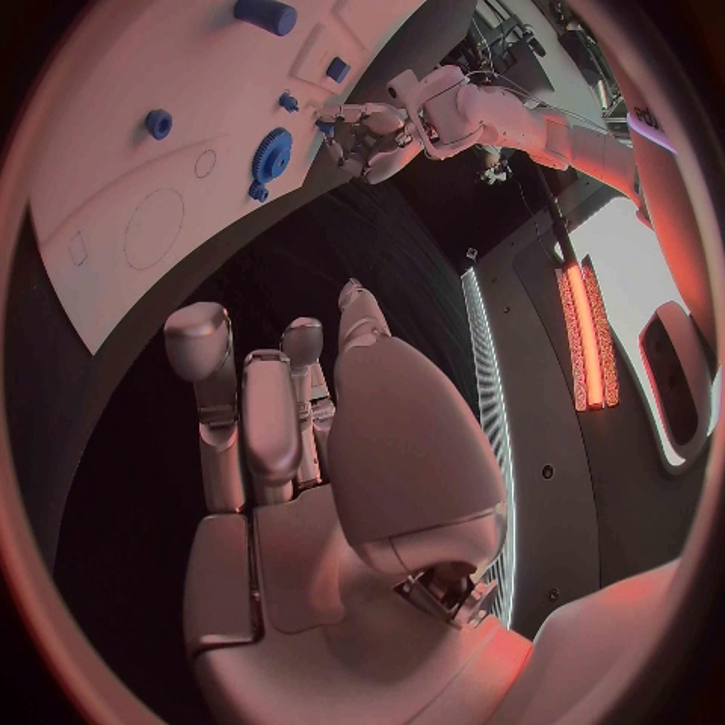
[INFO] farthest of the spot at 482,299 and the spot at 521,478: spot at 482,299
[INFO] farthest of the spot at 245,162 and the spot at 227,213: spot at 227,213
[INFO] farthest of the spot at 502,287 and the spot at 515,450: spot at 502,287
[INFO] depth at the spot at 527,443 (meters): 1.196
